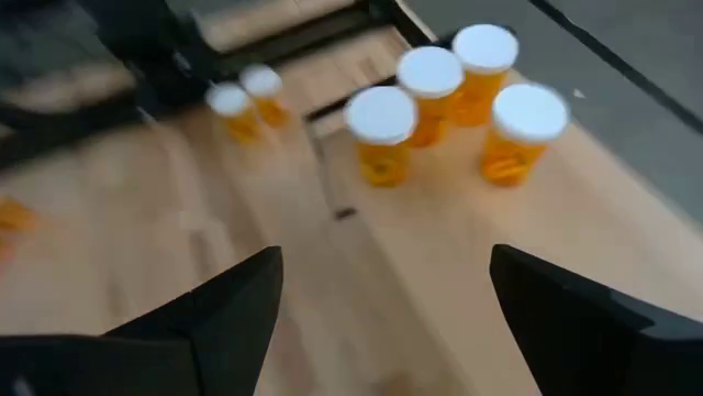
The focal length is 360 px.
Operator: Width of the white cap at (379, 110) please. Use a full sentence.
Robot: The estimated width of the white cap at (379, 110) is 4.6 centimeters.
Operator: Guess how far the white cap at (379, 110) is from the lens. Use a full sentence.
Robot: Looking through the camera, the white cap at (379, 110) is about 22.9 centimeters away.
